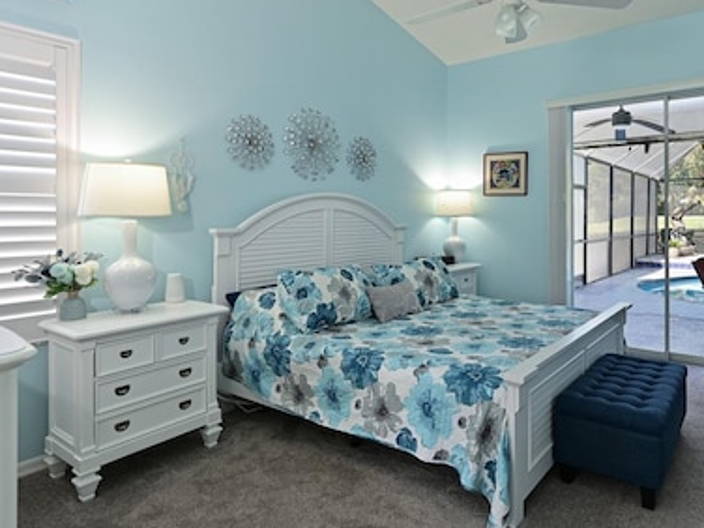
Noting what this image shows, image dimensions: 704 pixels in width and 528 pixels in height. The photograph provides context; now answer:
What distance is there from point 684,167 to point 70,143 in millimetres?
4598

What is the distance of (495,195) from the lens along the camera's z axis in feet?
16.9

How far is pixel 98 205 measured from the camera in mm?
2801

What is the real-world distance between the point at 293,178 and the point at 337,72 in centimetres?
106

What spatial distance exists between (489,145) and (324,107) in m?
1.92

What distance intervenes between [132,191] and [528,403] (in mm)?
2250

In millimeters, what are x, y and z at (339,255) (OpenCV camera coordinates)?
(-71, -87, 4318)

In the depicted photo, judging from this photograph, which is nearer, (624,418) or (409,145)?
(624,418)

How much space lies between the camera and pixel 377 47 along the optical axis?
181 inches

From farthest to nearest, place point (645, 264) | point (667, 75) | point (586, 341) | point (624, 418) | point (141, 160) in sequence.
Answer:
point (645, 264)
point (667, 75)
point (141, 160)
point (586, 341)
point (624, 418)

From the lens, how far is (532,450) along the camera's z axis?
2.27 metres

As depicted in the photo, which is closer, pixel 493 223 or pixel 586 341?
pixel 586 341

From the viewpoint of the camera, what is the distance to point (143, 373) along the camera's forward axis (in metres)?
2.84

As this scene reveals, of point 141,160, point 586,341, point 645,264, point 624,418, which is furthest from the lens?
point 645,264

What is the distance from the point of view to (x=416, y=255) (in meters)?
5.24

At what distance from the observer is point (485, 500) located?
2412 millimetres

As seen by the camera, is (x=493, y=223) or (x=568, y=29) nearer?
(x=568, y=29)

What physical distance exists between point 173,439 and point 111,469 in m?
0.35

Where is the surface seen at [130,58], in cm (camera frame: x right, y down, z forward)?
(-129, -123, 316)

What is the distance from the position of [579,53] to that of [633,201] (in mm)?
1784

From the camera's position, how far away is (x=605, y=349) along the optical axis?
3.11m

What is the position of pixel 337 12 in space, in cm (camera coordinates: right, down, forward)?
(-11, -217, 425)

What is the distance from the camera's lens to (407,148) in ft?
16.5
